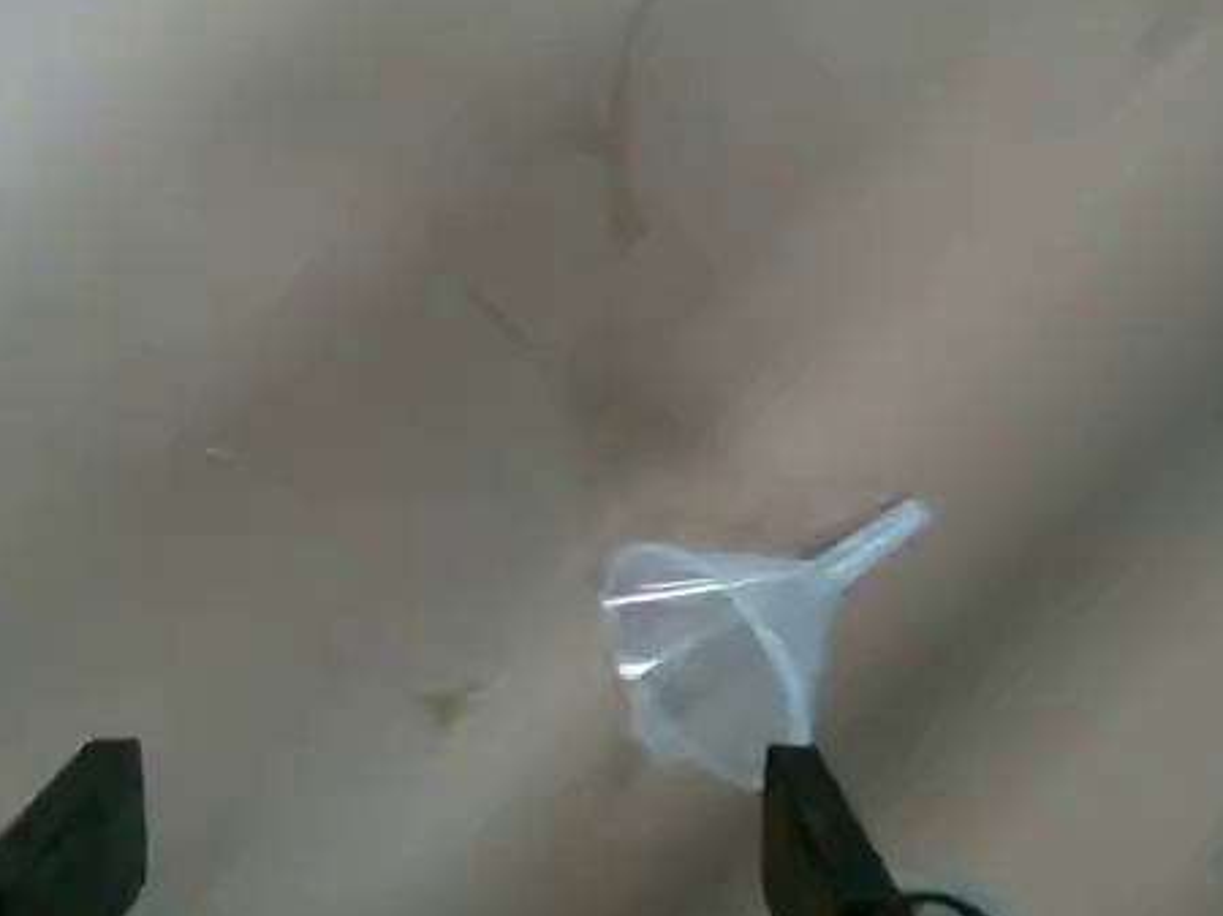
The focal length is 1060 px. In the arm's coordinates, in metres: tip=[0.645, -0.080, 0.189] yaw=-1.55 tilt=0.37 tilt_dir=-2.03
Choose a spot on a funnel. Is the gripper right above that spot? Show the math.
Funnel: at (718, 634)
Going straight down, the gripper lands at: (306, 422)
Offset right in the image ≈ 0.148 m
Offset up in the image ≈ -0.098 m
Image right, in the arm's axes = (cos(yaw), sin(yaw)) = (cos(-1.55), sin(-1.55)) = (0.021, -1.000)
Image up, in the arm's axes = (-sin(yaw), cos(yaw)) = (1.000, 0.021)
Move = offset right × image right + offset up × image up = 0.148 × (0.021, -1.000) + (-0.098) × (1.000, 0.021) = (-0.095, -0.150) m
Target = tip + move = (0.645, -0.080) + (-0.095, -0.150) = (0.550, -0.230) m
Length of the move = √((-0.095)² + (-0.150)²) = 0.178 m
Lined up (within 0.02 m)? 0.178 ≥ 0.02, so no
